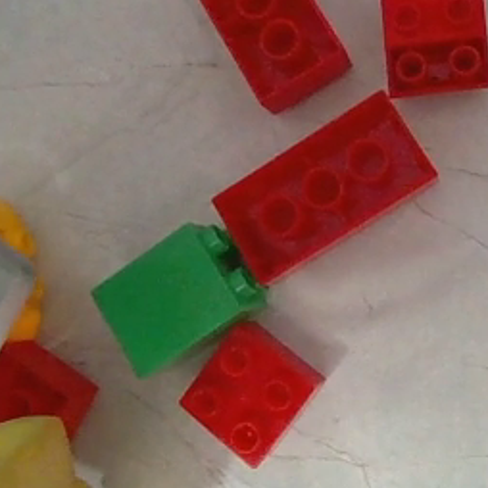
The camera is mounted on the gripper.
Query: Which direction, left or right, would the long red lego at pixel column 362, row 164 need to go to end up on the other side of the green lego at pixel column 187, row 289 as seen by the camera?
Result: left
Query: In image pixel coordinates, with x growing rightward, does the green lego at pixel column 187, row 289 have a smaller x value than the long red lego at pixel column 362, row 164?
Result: yes
